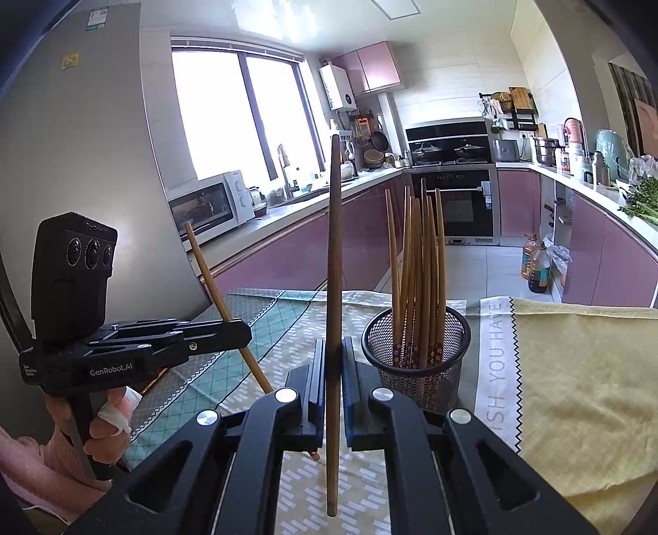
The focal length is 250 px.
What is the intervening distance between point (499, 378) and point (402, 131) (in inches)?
113.78

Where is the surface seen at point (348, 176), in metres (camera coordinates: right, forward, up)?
(0.154, 2.082, 0.953)

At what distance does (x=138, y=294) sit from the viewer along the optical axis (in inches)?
17.91

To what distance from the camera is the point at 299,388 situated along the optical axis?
0.284 feet

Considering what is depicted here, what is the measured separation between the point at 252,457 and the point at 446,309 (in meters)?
0.198

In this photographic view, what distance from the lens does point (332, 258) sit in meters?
0.112

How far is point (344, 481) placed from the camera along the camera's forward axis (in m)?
0.173

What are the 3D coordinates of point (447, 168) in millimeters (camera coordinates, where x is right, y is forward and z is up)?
(1051, 1922, 1049)

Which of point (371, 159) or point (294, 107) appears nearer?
point (294, 107)

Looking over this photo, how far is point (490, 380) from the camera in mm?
220

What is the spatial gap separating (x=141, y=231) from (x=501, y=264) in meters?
2.249

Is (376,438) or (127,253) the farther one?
(127,253)

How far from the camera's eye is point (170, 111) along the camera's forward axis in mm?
908

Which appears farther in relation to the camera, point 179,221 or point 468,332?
point 179,221

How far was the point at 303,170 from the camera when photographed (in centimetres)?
178.0

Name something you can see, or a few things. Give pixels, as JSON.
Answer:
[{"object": "mesh holder", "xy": [439, 385]}, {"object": "yellow cloth", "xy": [576, 391]}]

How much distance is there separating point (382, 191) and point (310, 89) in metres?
1.331

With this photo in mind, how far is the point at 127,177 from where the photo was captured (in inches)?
15.64
